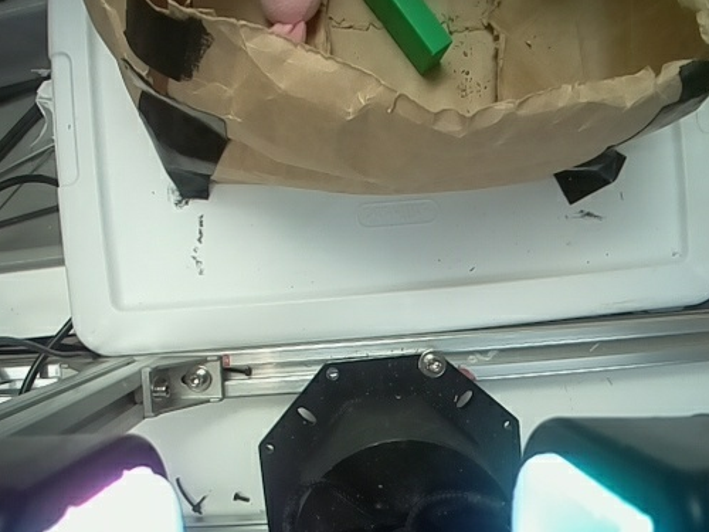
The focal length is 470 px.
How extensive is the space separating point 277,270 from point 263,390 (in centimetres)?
8.1

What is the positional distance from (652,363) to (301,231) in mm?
236

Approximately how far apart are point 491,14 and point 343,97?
169 mm

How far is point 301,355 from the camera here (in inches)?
11.58

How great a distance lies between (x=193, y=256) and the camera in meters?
0.292

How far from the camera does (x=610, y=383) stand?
29.1 cm

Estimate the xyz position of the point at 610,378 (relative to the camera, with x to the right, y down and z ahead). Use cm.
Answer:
(16.1, 7.0, 29.2)

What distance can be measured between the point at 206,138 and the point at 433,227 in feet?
0.470

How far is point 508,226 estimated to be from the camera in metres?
0.289

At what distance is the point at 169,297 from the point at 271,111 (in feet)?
0.535

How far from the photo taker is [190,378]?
28.8 centimetres

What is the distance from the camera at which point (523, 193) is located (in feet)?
0.952

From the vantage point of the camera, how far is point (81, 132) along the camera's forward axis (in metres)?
0.294

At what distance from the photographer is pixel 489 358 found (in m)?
0.288

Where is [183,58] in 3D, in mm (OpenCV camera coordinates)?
(-61, -75, 167)

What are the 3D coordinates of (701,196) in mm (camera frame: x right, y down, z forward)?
(214, -44, 286)

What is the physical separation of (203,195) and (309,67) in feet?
0.498

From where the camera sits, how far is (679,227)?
28.7 cm
